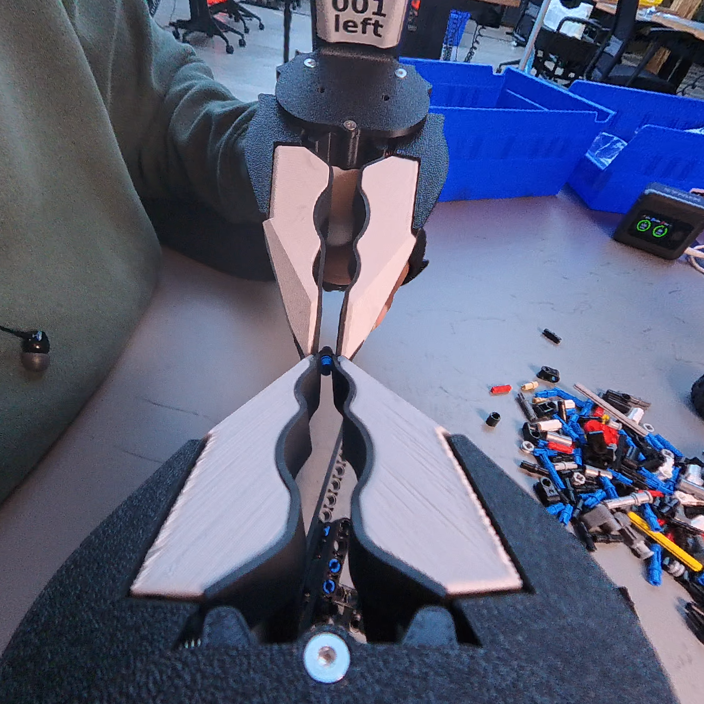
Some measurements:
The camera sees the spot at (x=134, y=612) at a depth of 0.054 m.
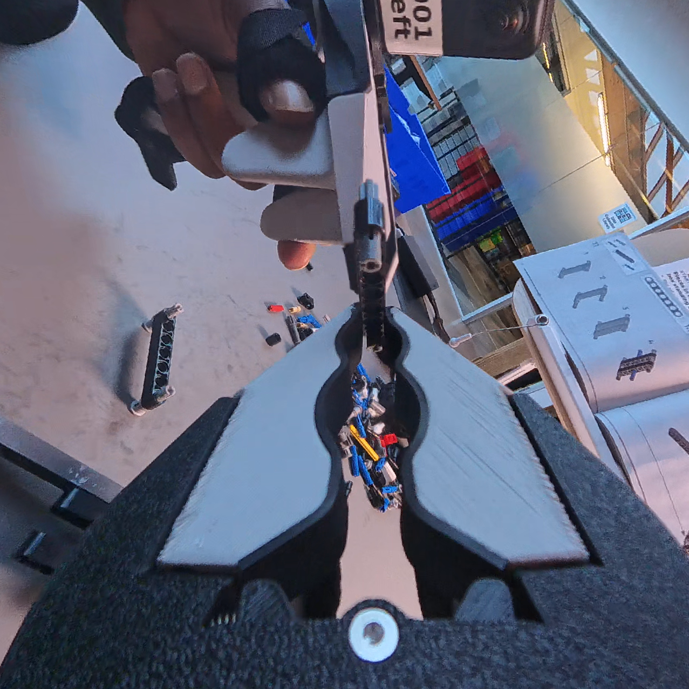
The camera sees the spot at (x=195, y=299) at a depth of 0.276 m.
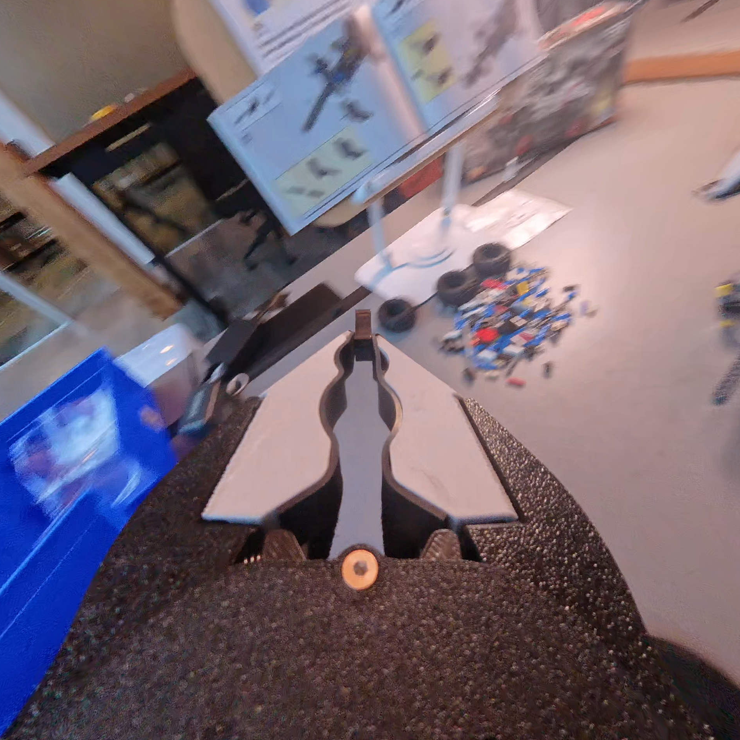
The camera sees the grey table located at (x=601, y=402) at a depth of 0.285 m.
